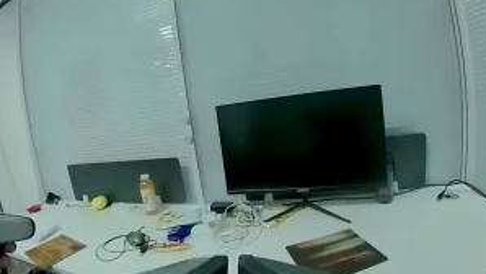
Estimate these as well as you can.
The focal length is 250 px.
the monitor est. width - 34.7cm.
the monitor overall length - 59.7cm.
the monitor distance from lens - 85.2cm.
